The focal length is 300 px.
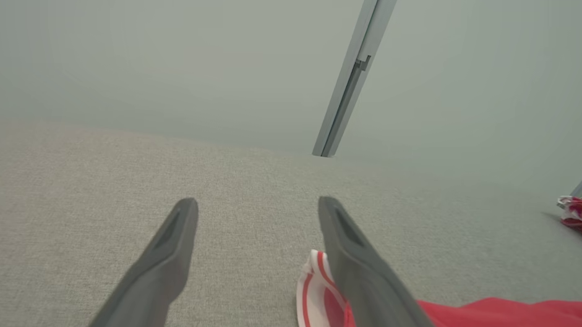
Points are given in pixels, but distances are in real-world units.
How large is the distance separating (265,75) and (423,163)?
53.3 cm

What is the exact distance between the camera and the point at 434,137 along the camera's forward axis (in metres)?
0.873

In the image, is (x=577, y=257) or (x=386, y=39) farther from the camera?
(x=386, y=39)

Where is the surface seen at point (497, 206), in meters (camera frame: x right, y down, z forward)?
(0.309, 0.066, 0.475)

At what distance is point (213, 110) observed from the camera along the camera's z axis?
0.674 m

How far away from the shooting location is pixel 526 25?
30.18 inches

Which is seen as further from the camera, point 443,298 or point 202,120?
point 202,120

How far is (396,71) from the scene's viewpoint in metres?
0.757

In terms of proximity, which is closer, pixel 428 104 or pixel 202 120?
pixel 202 120

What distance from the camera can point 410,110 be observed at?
0.817 m

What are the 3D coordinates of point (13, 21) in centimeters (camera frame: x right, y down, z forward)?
(-49.6, -25.8, 49.9)

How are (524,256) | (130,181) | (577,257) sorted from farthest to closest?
(577,257)
(524,256)
(130,181)

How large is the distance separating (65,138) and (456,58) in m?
0.823

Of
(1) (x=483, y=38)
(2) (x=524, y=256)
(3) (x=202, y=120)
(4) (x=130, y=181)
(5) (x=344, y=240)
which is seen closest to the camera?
(5) (x=344, y=240)

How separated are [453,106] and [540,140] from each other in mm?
348

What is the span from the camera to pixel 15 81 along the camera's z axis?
1.771 feet

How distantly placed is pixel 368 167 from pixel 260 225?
9.99 inches

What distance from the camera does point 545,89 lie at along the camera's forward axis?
0.868 metres

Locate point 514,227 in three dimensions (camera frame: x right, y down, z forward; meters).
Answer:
(0.297, 0.085, 0.419)

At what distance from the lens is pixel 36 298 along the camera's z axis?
158 mm

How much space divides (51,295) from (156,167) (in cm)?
17.5

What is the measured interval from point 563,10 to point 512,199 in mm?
560

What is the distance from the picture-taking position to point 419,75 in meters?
0.774
